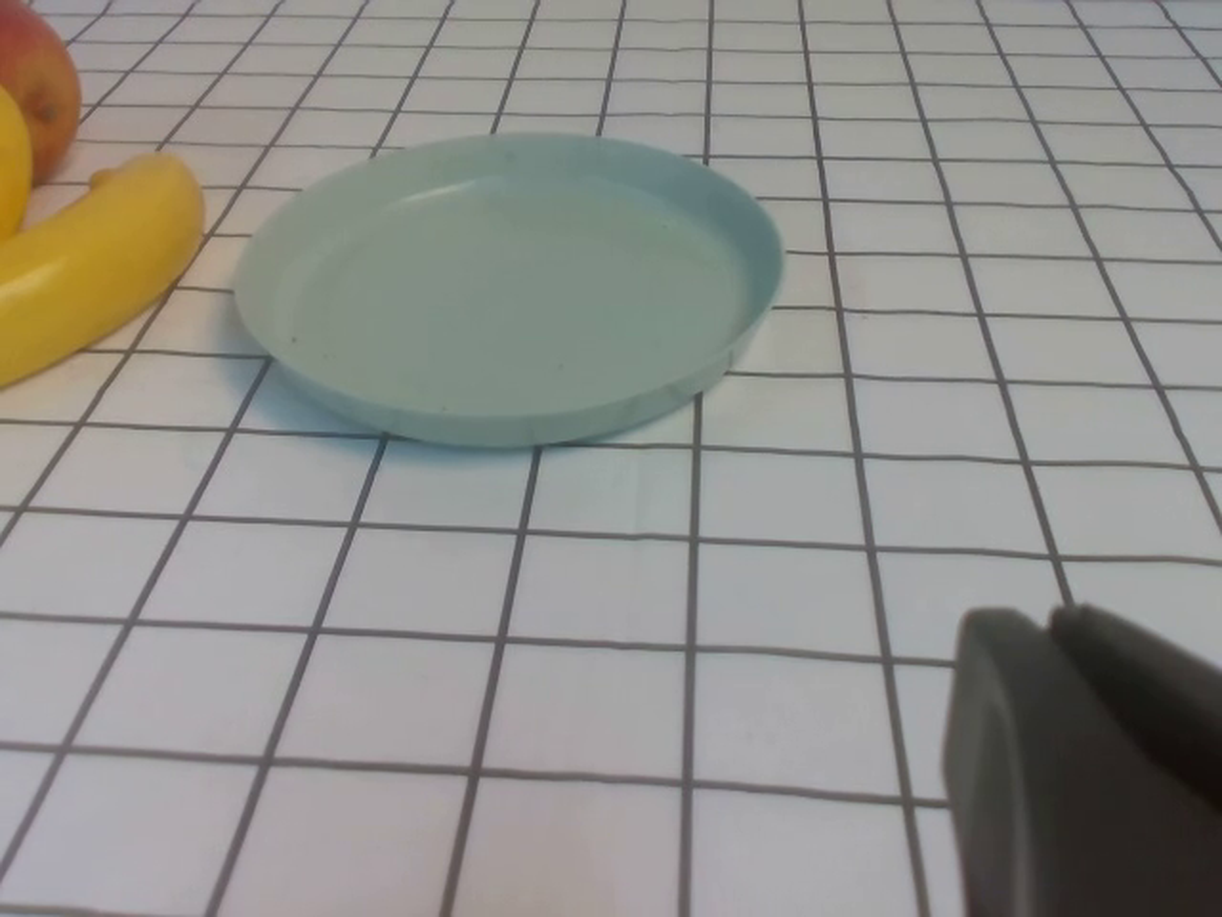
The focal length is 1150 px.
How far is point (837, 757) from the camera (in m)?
0.28
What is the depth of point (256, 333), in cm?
38.5
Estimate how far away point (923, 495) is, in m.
0.34
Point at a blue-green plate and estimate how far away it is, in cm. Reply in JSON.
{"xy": [506, 287], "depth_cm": 42.6}
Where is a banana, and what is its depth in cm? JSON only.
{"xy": [84, 268], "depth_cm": 38.3}
